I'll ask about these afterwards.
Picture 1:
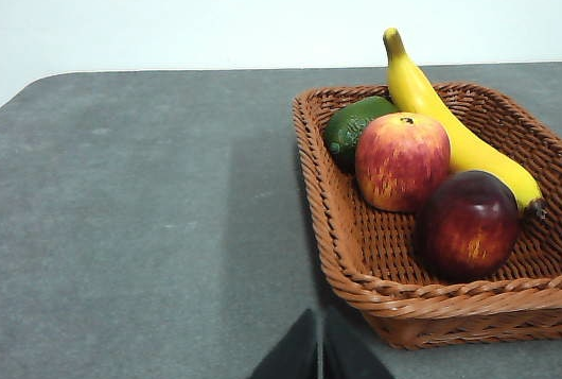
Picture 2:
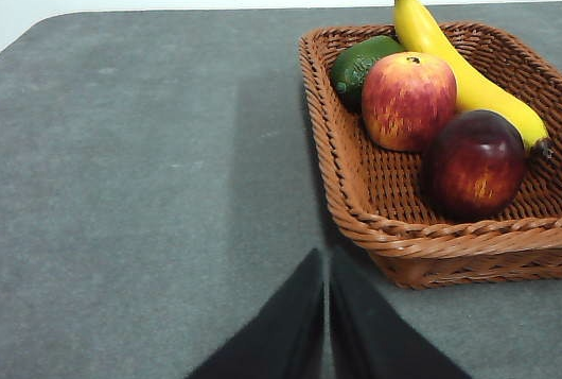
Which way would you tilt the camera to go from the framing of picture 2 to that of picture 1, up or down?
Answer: up
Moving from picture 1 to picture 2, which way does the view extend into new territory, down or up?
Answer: down
